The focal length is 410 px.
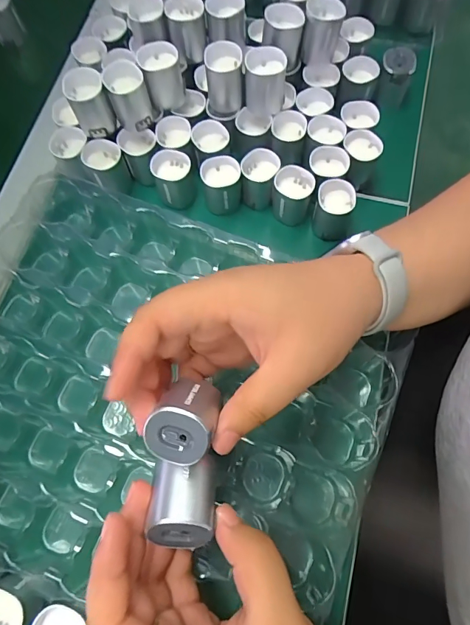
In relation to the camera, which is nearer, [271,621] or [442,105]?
[271,621]

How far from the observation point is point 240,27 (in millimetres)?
350

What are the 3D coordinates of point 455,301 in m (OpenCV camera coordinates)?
(0.134, -0.006, 0.247)

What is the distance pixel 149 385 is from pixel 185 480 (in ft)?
0.159

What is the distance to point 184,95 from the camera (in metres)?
0.352

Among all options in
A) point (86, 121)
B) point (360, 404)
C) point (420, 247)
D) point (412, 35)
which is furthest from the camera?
point (412, 35)

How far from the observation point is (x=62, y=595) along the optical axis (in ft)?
0.708

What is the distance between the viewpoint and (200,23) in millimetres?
348

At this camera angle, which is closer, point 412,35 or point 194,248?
point 194,248

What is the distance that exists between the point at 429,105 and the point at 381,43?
0.996 m

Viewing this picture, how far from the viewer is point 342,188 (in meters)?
0.322

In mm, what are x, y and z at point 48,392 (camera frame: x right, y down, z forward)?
(-136, 60, 302)

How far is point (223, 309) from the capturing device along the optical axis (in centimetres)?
18.9

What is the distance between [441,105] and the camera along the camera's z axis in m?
1.258

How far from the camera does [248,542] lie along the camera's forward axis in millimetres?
171

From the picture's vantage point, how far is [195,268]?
337mm

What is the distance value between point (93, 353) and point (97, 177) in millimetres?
137

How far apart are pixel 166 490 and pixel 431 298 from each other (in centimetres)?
17.9

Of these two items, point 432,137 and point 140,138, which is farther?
point 432,137

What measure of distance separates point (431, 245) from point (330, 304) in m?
0.079

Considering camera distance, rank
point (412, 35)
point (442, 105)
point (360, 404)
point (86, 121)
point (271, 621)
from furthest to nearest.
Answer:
point (442, 105), point (412, 35), point (86, 121), point (360, 404), point (271, 621)

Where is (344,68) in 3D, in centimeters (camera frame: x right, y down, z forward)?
(9.4, -20.6, 36.8)

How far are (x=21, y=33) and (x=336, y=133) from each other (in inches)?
13.36
